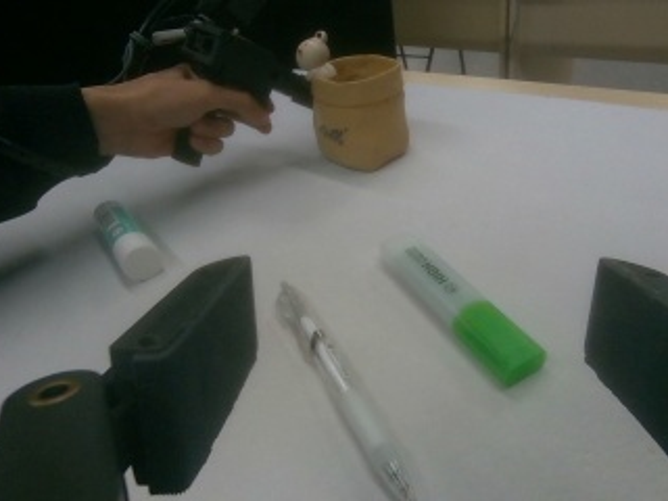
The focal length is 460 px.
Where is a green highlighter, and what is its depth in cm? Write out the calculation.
Pixel: (460, 309)
Endpoints: (444, 326), (477, 292)
Size in the image = √((477 - 444)² + (326 - 292)²) = 47 px
Actual size ≈ 2.4 cm
Depth = focal length · actual size / size in the image = 460 · 2.4 / 47 = 23.5 cm
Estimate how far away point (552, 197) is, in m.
0.32
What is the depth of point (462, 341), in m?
0.22
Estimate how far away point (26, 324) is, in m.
0.28
